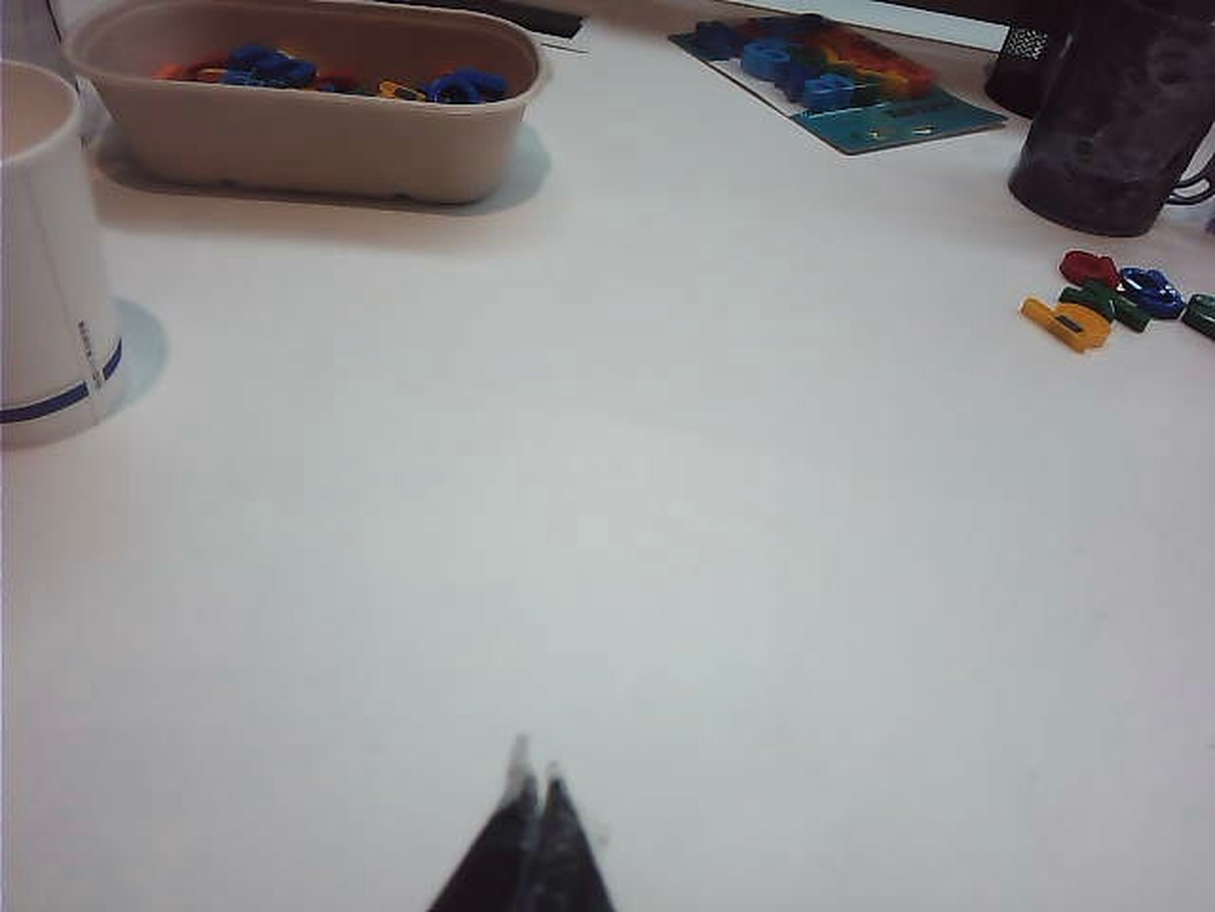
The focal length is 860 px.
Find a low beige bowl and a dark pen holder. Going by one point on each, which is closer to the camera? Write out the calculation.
Low beige bowl: at (302, 114), depth ≈ 32.6 cm
Dark pen holder: at (1121, 114), depth ≈ 38.6 cm
Compare the depths: 32.6 < 38.6
Answer: low beige bowl
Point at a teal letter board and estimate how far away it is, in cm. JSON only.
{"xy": [845, 67], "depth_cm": 51.6}
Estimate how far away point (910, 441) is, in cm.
29.0
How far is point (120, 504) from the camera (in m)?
0.233
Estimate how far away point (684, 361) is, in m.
0.308
